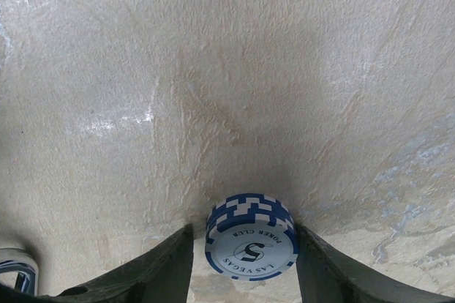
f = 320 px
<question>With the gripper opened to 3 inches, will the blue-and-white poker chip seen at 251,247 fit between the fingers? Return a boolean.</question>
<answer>True</answer>
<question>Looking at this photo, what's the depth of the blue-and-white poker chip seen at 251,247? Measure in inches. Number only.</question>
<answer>5</answer>
